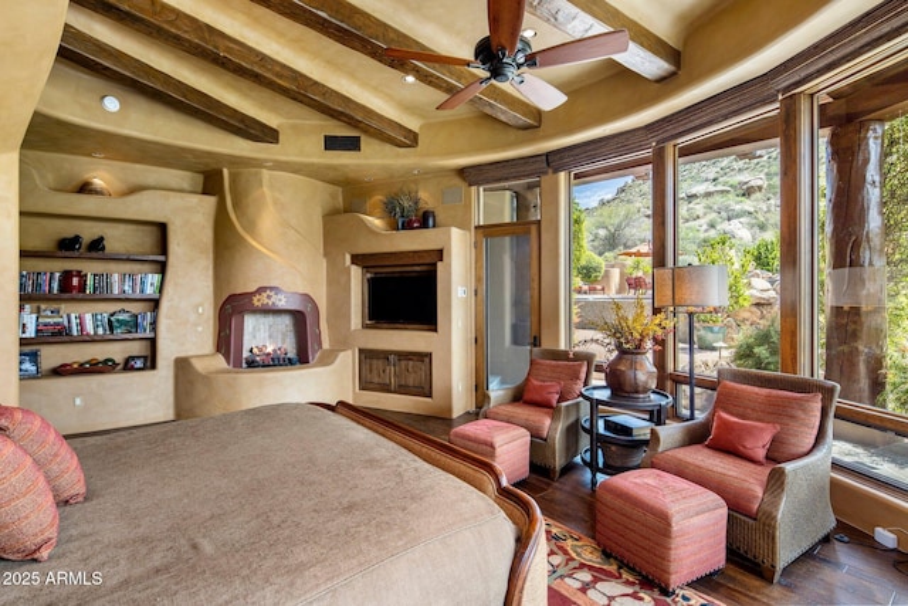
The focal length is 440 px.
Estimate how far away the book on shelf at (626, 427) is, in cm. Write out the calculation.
Endpoints: (604, 421), (651, 429)
Real span ≈ 37.7 cm
Span in the image = sqrt((651 - 604)^2 + (429 - 421)^2) = 48 px
Depth = focal length * real span / span in the image = 440 * 37.7 / 48 = 345.6 cm
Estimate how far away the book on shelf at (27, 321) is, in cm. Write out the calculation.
Endpoints: (28, 304), (28, 338)
Real span ≈ 35.2 cm
Span in the image = 338 - 304 = 34 px
Depth = focal length * real span / span in the image = 440 * 35.2 / 34 = 455.5 cm
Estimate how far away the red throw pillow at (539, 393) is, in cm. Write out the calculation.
Endpoints: (523, 389), (559, 396)
Real span ≈ 32.3 cm
Span in the image = sqrt((559 - 523)^2 + (396 - 389)^2) = 37 px
Depth = focal length * real span / span in the image = 440 * 32.3 / 37 = 384.1 cm
